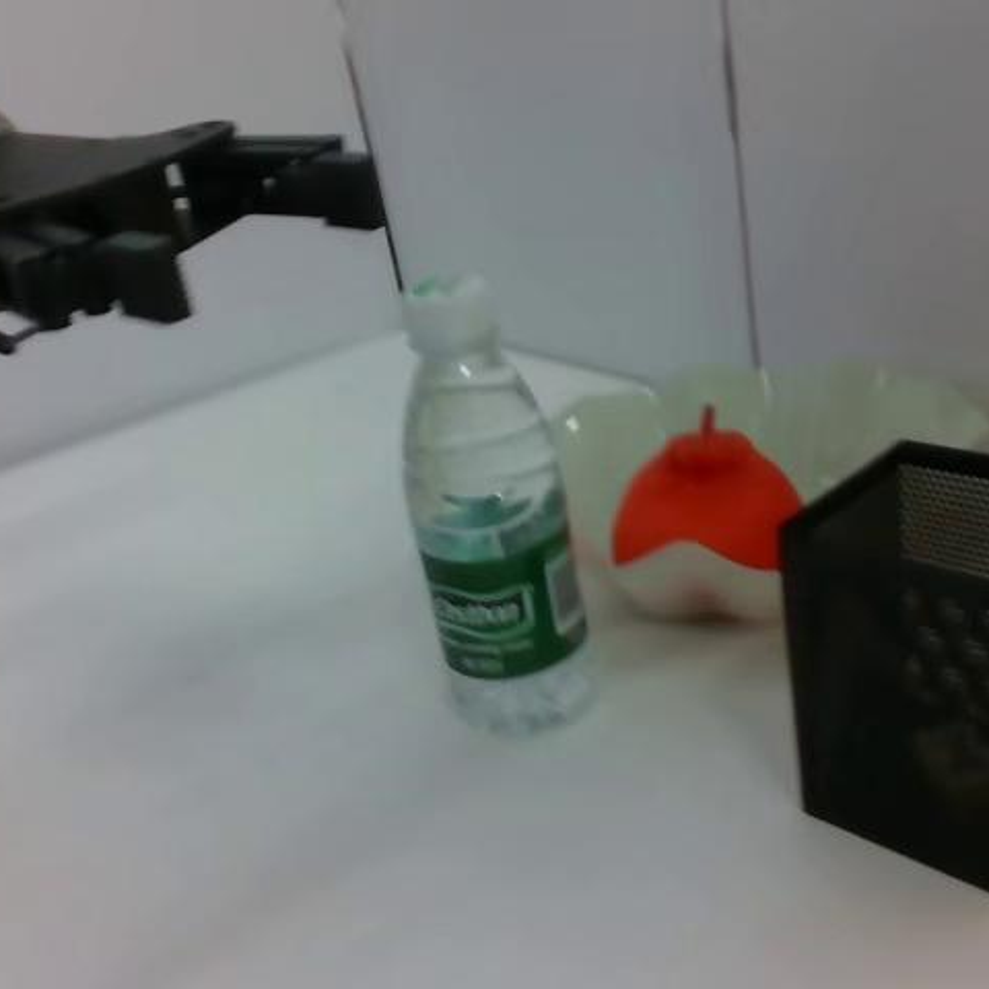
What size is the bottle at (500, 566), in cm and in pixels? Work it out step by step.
Actual span ≈ 17.8 cm
Edge pixels: (437, 281), (537, 730)
Span in the image = √((537 - 437)² + (730 - 281)²) = 460 px
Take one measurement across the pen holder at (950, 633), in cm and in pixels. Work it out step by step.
Actual span ≈ 13.1 cm
Edge pixels: (932, 865), (952, 449)
Span in the image = √((952 - 932)² + (865 - 449)²) = 416 px
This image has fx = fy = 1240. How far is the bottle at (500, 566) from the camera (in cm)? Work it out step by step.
Depth = focal length · actual span / span in the image = 1240 · 17.8 / 460 = 48.0 cm
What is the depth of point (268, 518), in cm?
73.1
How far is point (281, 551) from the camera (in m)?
0.687
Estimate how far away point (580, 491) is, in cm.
61.3
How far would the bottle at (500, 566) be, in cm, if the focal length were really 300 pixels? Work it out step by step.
Depth = focal length · actual span / span in the image = 300 · 17.8 / 460 = 11.6 cm
